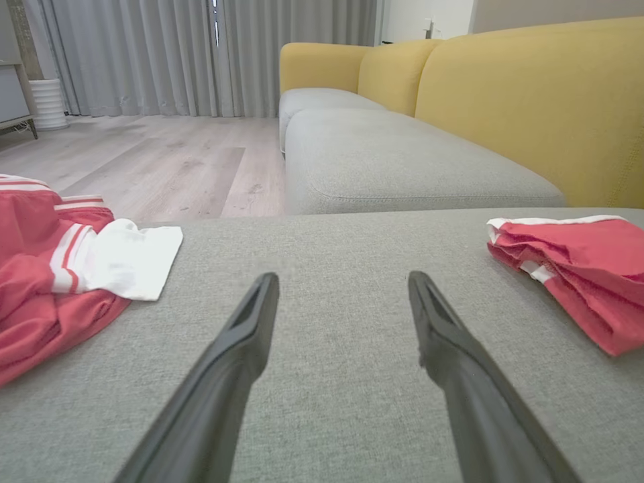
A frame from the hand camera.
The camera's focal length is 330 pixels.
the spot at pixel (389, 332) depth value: 21.0 centimeters
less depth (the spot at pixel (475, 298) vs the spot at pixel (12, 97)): The spot at pixel (475, 298)
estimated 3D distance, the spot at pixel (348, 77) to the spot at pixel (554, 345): 271.2 centimeters
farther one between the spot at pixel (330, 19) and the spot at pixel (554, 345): The spot at pixel (330, 19)
